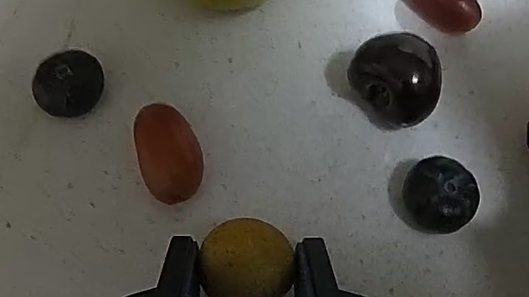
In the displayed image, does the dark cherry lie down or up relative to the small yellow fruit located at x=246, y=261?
Up.
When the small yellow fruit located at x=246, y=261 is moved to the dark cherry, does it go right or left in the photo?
Right.
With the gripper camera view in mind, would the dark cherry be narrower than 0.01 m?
No.
